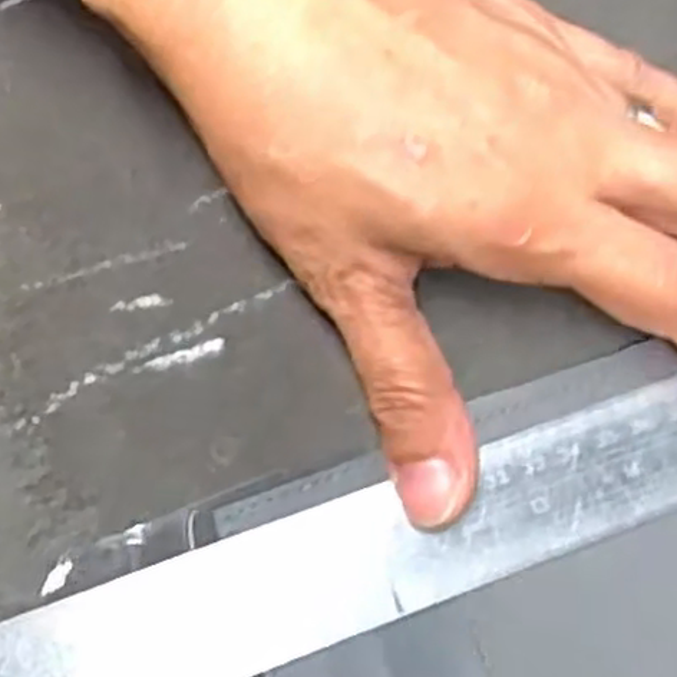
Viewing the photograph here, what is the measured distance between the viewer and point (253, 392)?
0.801 feet

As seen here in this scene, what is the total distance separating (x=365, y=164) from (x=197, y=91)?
1.61 inches

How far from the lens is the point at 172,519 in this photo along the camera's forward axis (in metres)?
0.234

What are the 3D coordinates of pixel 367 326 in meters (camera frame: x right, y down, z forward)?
(0.007, -0.004, 0.225)

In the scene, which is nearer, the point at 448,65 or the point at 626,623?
the point at 448,65

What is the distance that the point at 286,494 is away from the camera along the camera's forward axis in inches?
9.33

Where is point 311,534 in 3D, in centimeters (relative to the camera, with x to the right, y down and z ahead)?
(-0.7, 4.6, 23.4)

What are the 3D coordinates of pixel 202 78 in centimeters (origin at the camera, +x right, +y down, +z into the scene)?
(-3.0, -5.7, 20.2)

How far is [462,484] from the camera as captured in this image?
0.228 metres

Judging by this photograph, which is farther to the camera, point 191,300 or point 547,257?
point 191,300

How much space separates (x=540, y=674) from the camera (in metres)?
0.231

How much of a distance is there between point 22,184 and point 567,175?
0.462ft

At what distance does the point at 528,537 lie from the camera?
0.780 feet

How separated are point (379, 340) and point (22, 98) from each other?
123 mm

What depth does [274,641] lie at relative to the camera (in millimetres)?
229

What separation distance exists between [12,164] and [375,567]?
140 millimetres

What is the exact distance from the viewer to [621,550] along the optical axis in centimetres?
23.7

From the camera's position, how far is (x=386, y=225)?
0.209m

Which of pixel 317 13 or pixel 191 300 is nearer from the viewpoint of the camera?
pixel 317 13

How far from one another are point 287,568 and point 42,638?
0.191ft
